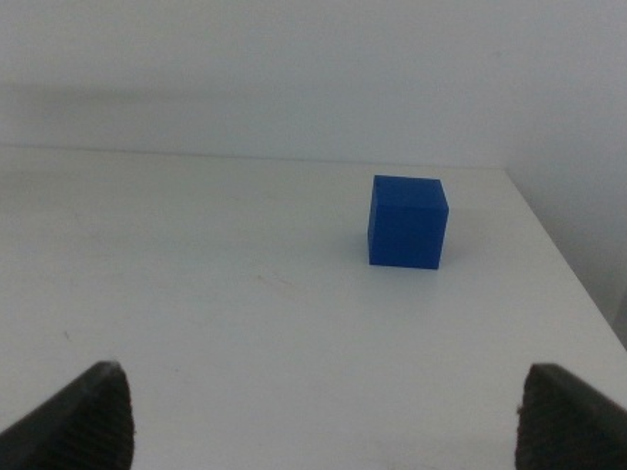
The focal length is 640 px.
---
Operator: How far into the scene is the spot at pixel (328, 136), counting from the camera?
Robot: 0.638m.
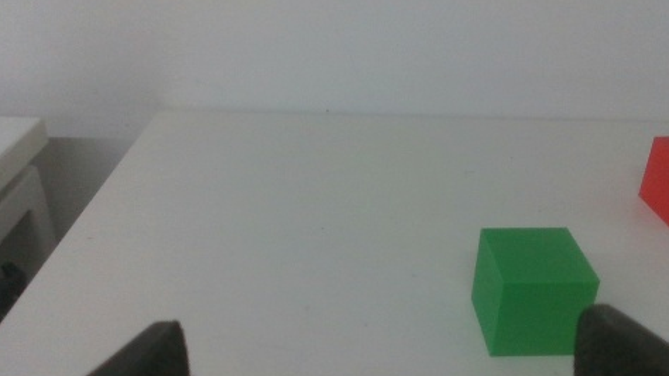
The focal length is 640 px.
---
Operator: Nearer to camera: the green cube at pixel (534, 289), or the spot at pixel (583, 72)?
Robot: The green cube at pixel (534, 289) is in front.
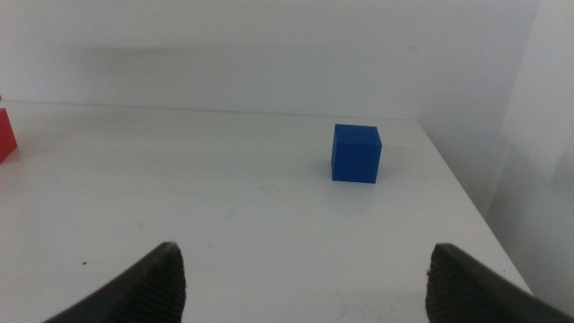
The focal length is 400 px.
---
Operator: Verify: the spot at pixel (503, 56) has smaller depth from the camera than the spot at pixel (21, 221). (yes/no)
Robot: no
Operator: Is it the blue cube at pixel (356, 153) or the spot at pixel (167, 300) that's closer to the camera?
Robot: Should be the spot at pixel (167, 300).
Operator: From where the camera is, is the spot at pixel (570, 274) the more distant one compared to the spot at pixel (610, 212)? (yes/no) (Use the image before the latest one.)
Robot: no
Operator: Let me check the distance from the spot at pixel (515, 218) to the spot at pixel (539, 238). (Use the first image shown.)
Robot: Roughly 0.036m in a straight line.
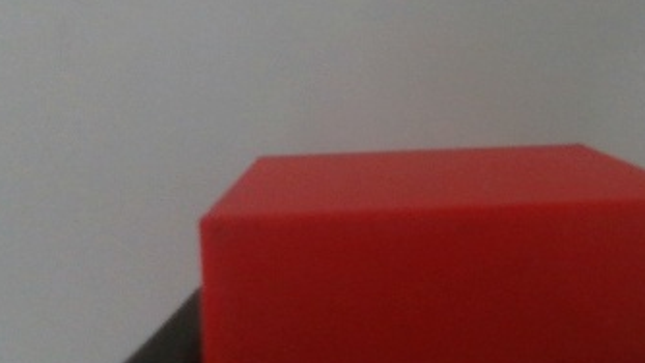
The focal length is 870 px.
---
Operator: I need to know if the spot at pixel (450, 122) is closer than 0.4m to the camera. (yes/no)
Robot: yes
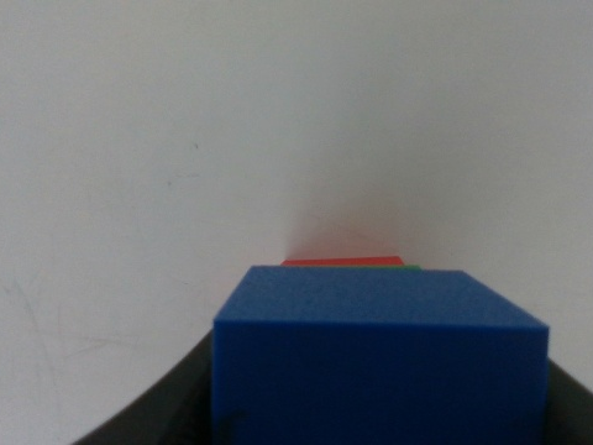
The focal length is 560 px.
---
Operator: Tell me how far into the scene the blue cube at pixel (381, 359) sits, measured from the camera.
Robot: Its depth is about 0.089m.
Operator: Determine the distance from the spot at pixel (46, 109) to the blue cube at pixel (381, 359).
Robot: My estimate is 0.207m.
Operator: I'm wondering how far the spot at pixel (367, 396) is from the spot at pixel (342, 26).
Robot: Around 0.185m.
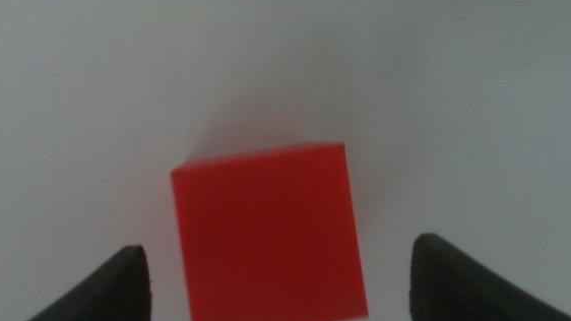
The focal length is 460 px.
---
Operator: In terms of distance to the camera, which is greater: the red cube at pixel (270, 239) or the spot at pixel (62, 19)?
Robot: That would be the spot at pixel (62, 19).
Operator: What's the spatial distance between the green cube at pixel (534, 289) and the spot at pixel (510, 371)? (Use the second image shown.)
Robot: It's about 0.052m.
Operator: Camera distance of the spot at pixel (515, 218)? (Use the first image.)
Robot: I'd estimate 0.556m.
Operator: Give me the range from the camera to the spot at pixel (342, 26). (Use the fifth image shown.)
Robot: Estimated at 0.237m.
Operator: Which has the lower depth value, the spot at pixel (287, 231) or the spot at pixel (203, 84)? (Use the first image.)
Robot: The spot at pixel (287, 231) is nearer.
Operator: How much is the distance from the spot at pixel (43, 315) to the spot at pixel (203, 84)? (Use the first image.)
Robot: Estimated: 0.300m.
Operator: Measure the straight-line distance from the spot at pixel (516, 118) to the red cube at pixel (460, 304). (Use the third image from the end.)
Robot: Somewhere around 0.086m.
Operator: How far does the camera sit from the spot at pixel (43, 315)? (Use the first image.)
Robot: Roughly 0.394m from the viewpoint.
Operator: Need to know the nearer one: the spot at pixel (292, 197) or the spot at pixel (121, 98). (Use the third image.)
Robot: Pretty sure it's the spot at pixel (292, 197).
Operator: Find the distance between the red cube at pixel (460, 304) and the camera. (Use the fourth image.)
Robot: Maybe 0.094m.
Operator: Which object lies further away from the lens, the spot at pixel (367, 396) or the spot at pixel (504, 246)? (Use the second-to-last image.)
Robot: The spot at pixel (504, 246), I'd say.
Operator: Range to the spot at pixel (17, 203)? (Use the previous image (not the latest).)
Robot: 0.243m.
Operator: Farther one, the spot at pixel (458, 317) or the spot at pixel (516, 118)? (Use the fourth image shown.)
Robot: The spot at pixel (516, 118), I'd say.
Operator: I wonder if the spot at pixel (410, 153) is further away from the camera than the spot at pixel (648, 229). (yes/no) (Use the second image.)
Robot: yes
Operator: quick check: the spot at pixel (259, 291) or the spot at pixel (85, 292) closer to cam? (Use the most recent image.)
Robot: It's the spot at pixel (85, 292).
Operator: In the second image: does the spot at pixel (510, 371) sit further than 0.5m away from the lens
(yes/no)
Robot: no
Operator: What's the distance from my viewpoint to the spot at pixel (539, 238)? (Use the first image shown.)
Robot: I'd estimate 0.525m.
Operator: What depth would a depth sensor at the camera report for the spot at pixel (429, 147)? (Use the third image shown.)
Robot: It's about 0.562m away.
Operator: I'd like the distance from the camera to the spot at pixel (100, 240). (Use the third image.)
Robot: It's 0.364m away.
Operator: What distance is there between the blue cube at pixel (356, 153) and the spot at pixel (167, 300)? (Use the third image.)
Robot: It comes to 0.368m.
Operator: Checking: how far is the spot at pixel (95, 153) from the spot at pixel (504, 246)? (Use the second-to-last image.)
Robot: ~0.177m
